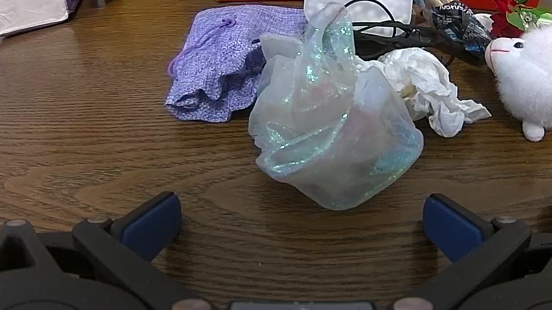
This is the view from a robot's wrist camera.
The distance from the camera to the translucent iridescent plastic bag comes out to 0.143m.
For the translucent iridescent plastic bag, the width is 0.059m.
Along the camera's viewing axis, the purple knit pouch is 0.206m out.
